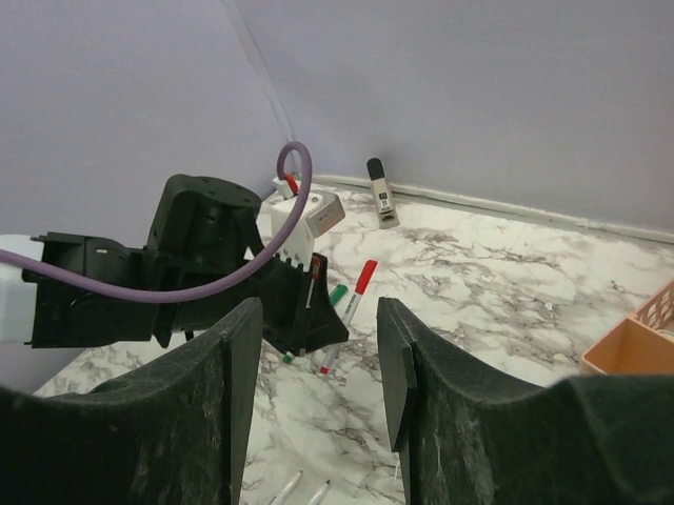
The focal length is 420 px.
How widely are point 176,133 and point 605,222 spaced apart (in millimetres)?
702

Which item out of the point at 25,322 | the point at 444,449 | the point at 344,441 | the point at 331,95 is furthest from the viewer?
the point at 331,95

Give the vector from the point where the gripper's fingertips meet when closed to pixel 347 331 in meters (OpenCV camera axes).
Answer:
(0.016, 0.068, 0.312)

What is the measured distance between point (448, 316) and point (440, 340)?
0.441 meters

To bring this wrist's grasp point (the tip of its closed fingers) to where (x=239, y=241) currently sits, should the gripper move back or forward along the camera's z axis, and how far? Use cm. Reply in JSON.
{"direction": "forward", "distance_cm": 16.7}

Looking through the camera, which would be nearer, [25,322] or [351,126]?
[25,322]

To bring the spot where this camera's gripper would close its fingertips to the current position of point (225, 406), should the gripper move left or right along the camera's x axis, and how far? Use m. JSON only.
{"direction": "left", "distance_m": 0.020}

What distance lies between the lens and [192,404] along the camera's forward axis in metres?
0.074

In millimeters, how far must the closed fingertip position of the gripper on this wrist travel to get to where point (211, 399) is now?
67

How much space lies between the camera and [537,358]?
0.448m

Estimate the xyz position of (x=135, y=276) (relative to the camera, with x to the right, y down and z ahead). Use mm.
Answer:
(-149, 16, 301)

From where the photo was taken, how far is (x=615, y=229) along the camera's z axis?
0.564 meters

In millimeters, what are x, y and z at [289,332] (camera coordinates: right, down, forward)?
(-46, 73, 387)

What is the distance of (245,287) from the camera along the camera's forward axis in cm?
34.7

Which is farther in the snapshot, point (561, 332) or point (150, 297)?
point (561, 332)

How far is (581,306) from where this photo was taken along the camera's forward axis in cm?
48.1

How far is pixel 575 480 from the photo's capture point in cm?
3.6

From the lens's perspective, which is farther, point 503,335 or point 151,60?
point 151,60

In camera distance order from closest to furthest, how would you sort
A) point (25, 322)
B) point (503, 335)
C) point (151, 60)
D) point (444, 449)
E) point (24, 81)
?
point (444, 449)
point (25, 322)
point (503, 335)
point (24, 81)
point (151, 60)

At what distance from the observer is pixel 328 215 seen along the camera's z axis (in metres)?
0.372

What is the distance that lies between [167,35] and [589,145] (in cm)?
66.3

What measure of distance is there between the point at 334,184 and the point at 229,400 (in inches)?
30.73

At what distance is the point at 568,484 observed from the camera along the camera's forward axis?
37 mm

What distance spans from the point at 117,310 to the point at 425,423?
0.268 m

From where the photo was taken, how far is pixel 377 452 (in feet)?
1.373

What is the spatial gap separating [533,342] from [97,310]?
1.409ft

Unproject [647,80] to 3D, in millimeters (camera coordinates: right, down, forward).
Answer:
(337, -190, 448)
